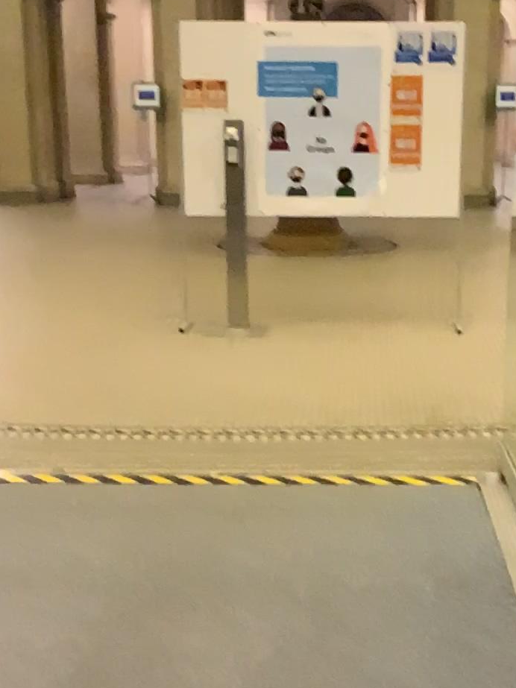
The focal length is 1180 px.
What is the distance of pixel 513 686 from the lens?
2.88 m

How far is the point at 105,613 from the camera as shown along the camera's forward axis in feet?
11.2

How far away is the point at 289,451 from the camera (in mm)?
4917

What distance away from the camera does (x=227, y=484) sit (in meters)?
4.59

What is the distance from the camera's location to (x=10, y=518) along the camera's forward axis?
4.24 metres

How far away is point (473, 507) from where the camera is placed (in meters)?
4.30

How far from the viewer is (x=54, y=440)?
5.03 metres

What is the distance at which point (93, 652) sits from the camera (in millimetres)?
3140
